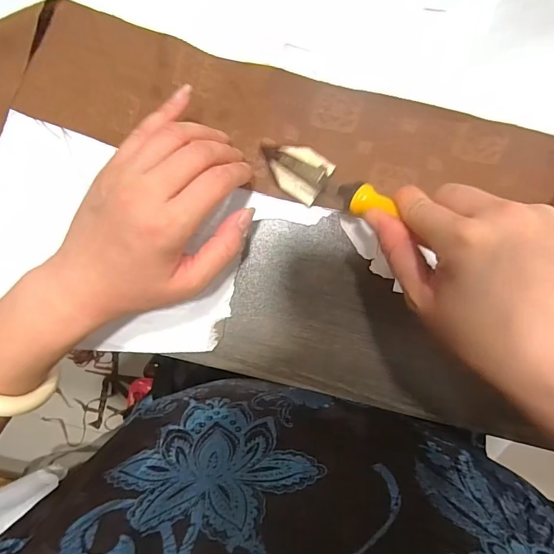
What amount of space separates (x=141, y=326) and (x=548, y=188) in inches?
12.99

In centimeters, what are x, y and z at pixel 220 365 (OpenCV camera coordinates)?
(-4.5, 7.1, 33.3)

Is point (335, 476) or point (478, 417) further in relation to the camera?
point (478, 417)

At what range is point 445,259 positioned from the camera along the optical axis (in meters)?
0.196

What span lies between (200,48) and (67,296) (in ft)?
0.647

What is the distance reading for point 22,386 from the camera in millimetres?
264

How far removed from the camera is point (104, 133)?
0.309 m

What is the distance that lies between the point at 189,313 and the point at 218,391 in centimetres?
10.5

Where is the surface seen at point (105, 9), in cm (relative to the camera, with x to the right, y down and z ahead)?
(-12.5, -19.6, 30.3)

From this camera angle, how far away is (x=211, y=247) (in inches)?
10.45

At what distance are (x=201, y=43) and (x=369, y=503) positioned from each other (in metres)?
0.311

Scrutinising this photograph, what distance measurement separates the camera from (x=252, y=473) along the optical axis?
0.624 ft

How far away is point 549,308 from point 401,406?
17.0cm

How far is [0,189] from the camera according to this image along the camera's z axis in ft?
1.093

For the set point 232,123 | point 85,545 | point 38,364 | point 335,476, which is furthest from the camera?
point 232,123

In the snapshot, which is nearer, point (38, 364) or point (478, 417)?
point (38, 364)

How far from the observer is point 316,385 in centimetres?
33.0

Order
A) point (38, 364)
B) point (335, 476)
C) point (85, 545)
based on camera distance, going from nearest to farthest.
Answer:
point (85, 545) < point (335, 476) < point (38, 364)

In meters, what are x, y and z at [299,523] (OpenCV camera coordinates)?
(0.010, 0.107, 0.180)

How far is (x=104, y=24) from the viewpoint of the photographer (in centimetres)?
30.5

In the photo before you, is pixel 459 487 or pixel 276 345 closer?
pixel 459 487

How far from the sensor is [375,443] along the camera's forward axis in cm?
22.5

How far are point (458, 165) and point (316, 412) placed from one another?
21.0 cm
